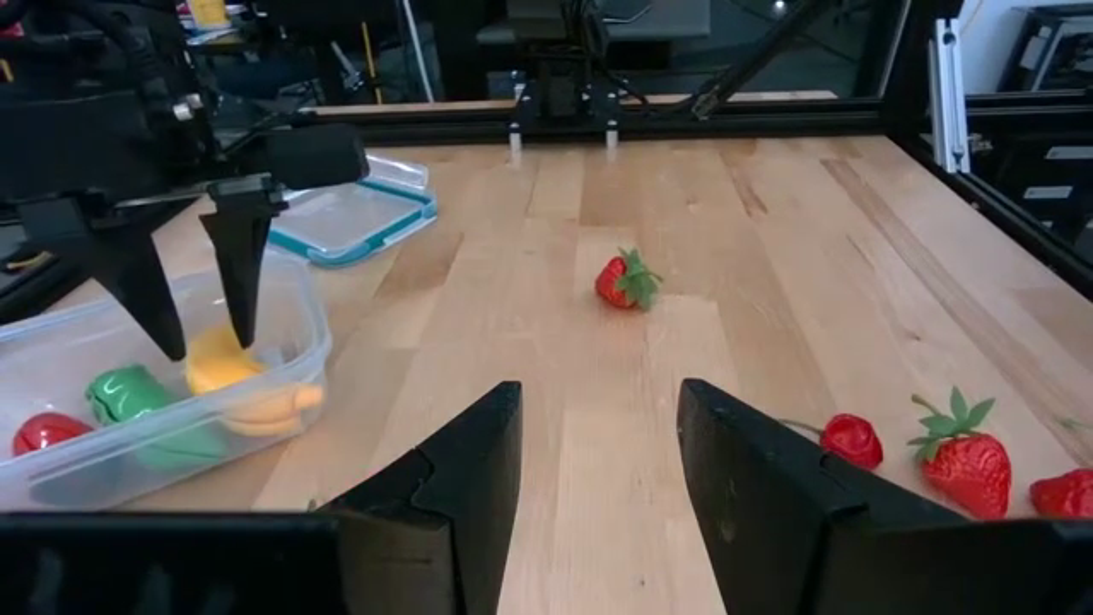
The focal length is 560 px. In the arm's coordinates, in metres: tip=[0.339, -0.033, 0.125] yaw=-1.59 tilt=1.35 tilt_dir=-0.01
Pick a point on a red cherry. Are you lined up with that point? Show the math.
Red cherry: at (52, 427)
Going straight down, the gripper lands: below the image
Gap right in the image: about -0.250 m
Gap up in the image: about 0.105 m
Image right, in the arm's axes = (cos(yaw), sin(yaw)) = (cos(-1.59), sin(-1.59)) = (-0.019, -1.000)
Image up, in the arm's axes = (-sin(yaw), cos(yaw)) = (1.000, -0.019)
Move = gap right * image right + gap up * image up = -0.250 * (-0.019, -1.000) + 0.105 * (1.000, -0.019) = (0.110, 0.248) m
Goal = tip + move = (0.339, -0.033) + (0.110, 0.248) = (0.449, 0.215) m
Distance to move = sqrt(0.110^2 + 0.248^2) = 0.271 m
Lined up (within 0.02 m)? 0.271 >= 0.02, so no
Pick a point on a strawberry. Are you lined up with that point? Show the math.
Strawberry: at (962, 455)
Going straight down, the gripper lands: below the image
Gap right in the image: about 0.157 m
Gap up in the image: about 0.077 m
Image right, in the arm's axes = (cos(yaw), sin(yaw)) = (cos(-1.59), sin(-1.59)) = (-0.019, -1.000)
Image up, in the arm's axes = (-sin(yaw), cos(yaw)) = (1.000, -0.019)
Move = gap right * image right + gap up * image up = 0.157 * (-0.019, -1.000) + 0.077 * (1.000, -0.019) = (0.074, -0.158) m
Goal = tip + move = (0.339, -0.033) + (0.074, -0.158) = (0.413, -0.191) m
Distance to move = sqrt(0.074^2 + (-0.158)^2) = 0.174 m
Lined up (within 0.02 m)? 0.174 >= 0.02, so no
